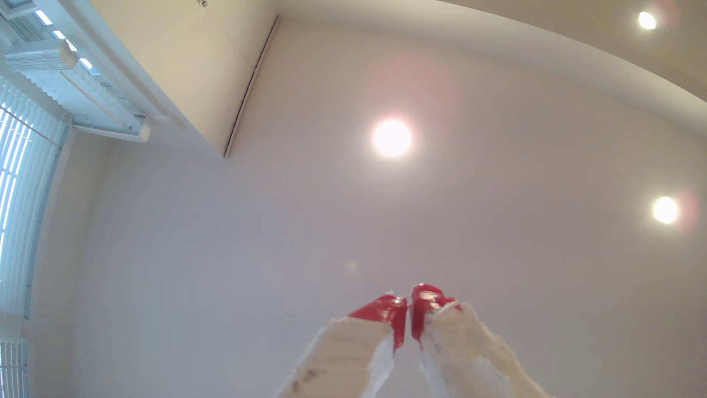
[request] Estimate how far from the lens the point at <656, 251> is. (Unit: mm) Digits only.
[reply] 738
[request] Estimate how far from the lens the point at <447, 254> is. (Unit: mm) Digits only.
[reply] 786
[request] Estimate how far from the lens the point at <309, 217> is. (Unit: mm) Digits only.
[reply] 826
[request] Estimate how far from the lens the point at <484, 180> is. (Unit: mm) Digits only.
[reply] 801
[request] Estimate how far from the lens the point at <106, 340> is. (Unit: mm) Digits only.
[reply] 836
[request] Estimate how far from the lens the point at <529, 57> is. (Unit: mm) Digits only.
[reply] 796
